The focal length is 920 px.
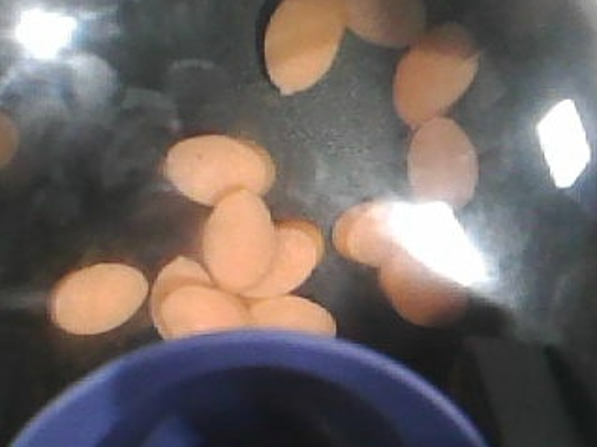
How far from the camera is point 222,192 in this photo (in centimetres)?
21.6

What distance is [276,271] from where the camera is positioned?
22.0 centimetres

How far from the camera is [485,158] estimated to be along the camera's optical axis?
8.34 inches

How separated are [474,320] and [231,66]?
8.5 centimetres

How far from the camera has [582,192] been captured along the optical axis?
196mm

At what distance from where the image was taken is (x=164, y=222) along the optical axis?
21.8cm

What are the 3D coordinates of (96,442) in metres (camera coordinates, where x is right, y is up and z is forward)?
(-0.020, -0.022, 0.092)

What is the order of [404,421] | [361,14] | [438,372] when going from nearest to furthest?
[404,421] < [361,14] < [438,372]

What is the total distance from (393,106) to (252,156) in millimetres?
34

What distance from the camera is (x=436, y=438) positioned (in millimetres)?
94

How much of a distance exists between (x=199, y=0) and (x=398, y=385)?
5.21 inches

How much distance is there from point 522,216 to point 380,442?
12.5 cm

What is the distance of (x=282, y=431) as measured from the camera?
9.8cm

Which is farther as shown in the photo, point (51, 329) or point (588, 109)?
point (51, 329)

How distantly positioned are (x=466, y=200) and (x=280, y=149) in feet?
0.147

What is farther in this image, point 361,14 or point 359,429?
point 361,14

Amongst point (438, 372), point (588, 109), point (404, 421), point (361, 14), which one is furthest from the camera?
point (438, 372)

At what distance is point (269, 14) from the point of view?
205 mm

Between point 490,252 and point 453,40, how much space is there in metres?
0.050

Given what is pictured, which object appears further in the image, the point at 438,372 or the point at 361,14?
the point at 438,372

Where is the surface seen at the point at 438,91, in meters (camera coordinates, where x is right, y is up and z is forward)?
(0.032, 0.030, 0.210)

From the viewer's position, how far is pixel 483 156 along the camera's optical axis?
212 mm

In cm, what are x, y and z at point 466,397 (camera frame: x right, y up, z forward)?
(1.9, -2.0, 10.9)
